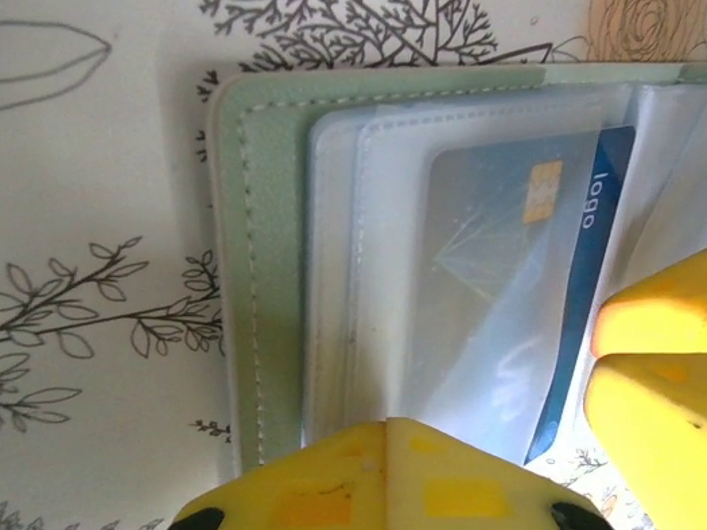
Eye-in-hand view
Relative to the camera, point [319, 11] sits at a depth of 6.8 cm.
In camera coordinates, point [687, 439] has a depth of 7.9 cm.
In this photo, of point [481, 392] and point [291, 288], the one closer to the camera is point [291, 288].
